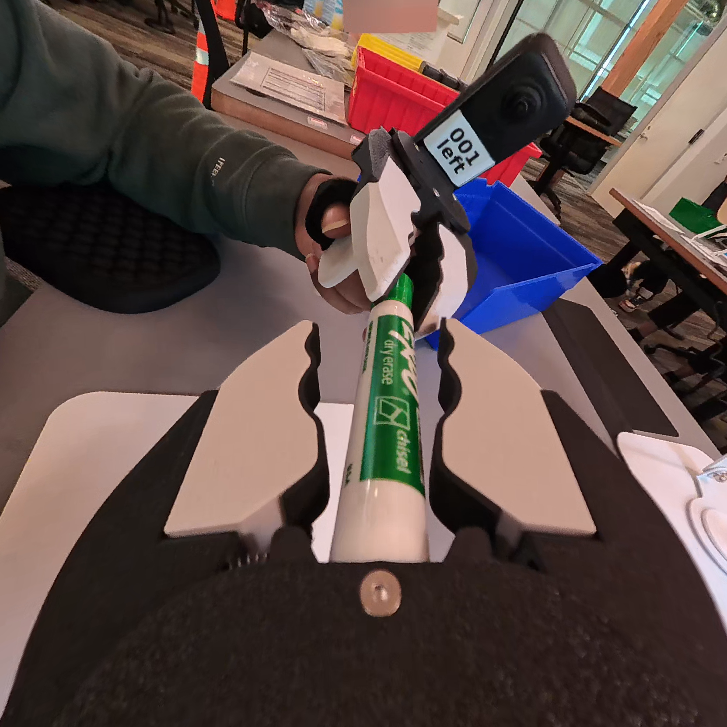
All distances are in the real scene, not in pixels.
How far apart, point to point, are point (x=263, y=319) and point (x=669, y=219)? about 246.4 centimeters
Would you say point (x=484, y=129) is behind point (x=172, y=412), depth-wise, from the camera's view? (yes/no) no
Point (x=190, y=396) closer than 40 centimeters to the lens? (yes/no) yes
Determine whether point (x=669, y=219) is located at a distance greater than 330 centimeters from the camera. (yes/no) no
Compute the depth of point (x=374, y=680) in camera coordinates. about 4.4 centimeters
